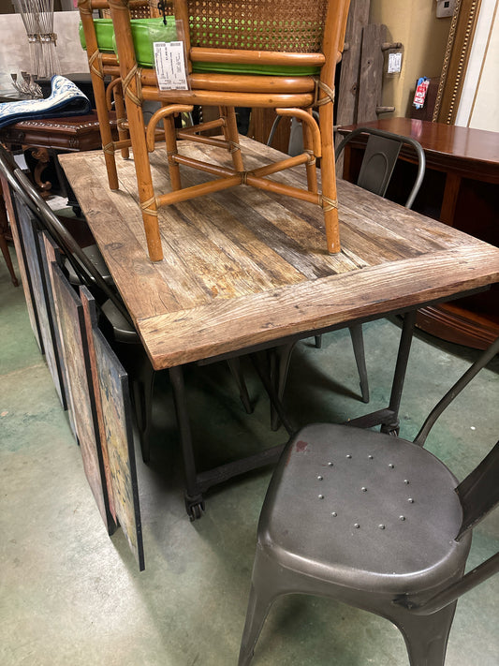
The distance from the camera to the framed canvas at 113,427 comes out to 1.45 m.
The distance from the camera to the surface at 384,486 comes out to 1.37 m.
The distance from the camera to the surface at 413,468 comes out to 1.40 m.
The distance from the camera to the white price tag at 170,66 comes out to 1.45 m.
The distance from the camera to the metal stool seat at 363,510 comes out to 1.32 m.
